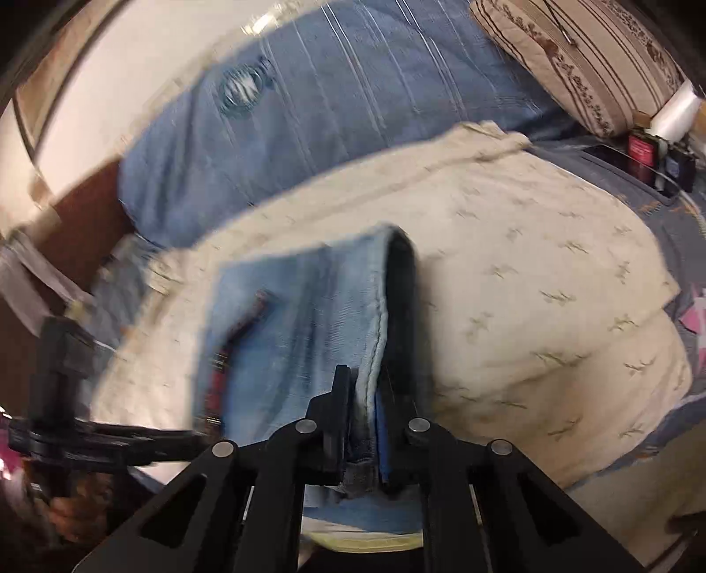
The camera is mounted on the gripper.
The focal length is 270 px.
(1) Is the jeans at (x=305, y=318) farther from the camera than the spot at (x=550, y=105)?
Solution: no
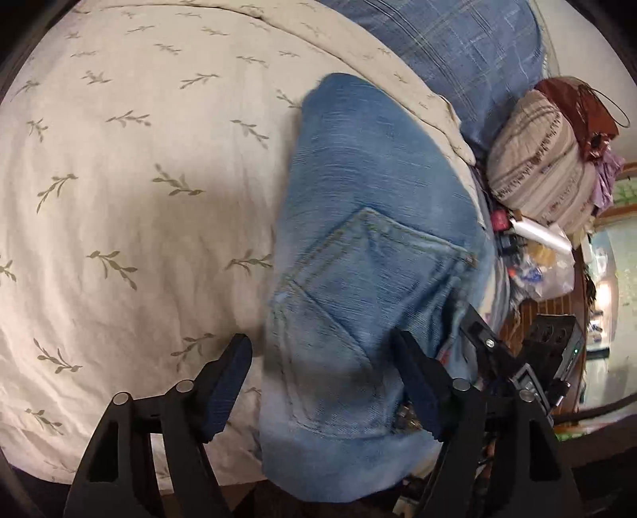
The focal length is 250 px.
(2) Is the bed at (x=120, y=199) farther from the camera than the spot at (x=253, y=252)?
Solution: no
